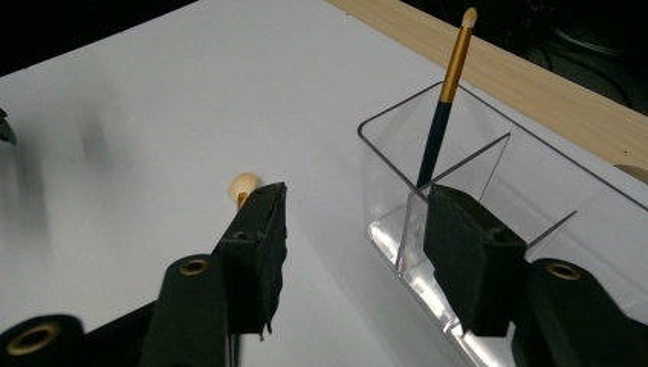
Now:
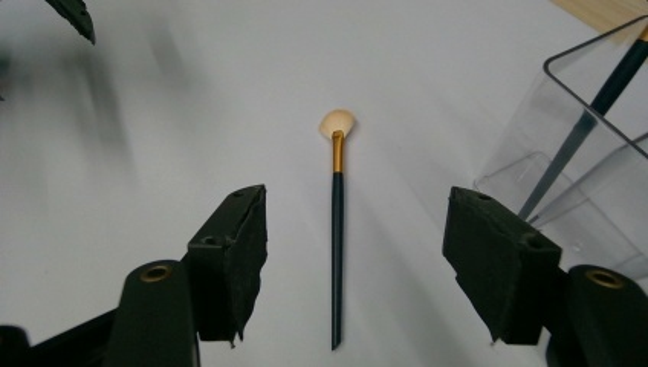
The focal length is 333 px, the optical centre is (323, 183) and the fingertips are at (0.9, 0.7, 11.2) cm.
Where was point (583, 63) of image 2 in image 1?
[406, 126]
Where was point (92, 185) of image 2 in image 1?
[6, 270]
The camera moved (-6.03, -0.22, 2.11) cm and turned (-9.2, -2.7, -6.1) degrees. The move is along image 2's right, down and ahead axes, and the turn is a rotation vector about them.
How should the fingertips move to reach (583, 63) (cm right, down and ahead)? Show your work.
Same point in image 1: (406, 126)
Lens distortion: small
Without the rotation = (406, 126) rotated by (9.2, 2.7, 6.1) degrees = (435, 79)
Disparity in x = 435 - 583 = -148 px
Pixels from centre = 435 - 323 = 112 px
Depth = (focal length * move right - pixels from centre * move ahead) / disparity = (333 * (-6.03) - 112 * 2.11) / (-148) = (-2007.99 - 236.32) / (-148) = -2244.31 / (-148) = 15.2 cm
Right of the camera = (x - centre x) * depth / focal length = (583 - 323) * 15.2 / 333 = 11.9 cm
Down from the camera = (y - centre y) * depth / focal length = (63 - 183) * 15.2 / 333 = -5.5 cm
From the fingertips = (right, down, depth) - fingertips = (11.9, -5.5, 15.2) - (0.9, 0.7, 11.2) = (11.0, -6.2, 4.0) cm
Is that point where the fingertips would close? no
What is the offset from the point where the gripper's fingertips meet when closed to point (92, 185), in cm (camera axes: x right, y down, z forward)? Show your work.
Same point in image 1: (6, 270)
Lens distortion: small
Without the rotation = (6, 270) rotated by (9.2, 2.7, 6.1) degrees = (36, 181)
Disparity in x = 36 - 92 = -56 px
Pixels from centre = 36 - 323 = -287 px
Depth = (focal length * move right - pixels from centre * move ahead) / disparity = (333 * (-6.03) - (-287) * 2.11) / (-56) = (-2007.99 - (-605.57)) / (-56) = -1402.42 / (-56) = 25.0 cm
Right of the camera ~ -17.5 cm
Down from the camera ~ 0.2 cm
From the fingertips = (right, down, depth) - fingertips = (-17.5, 0.2, 25.0) - (0.9, 0.7, 11.2) = (-18.4, -0.5, 13.8) cm
Is that point where the fingertips would close? no
